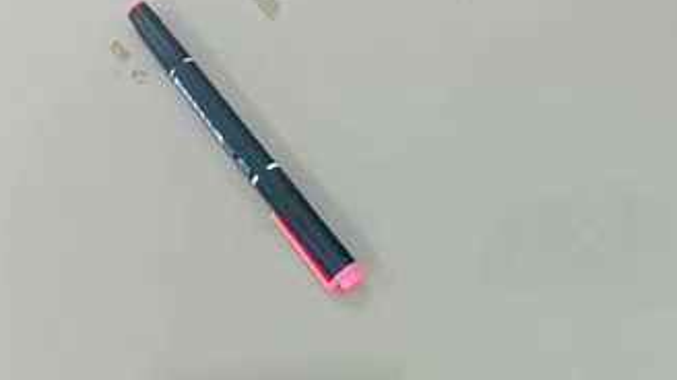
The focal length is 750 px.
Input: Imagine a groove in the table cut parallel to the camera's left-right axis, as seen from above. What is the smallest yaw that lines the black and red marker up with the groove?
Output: 52°
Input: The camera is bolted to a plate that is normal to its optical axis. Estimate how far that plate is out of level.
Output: 13°
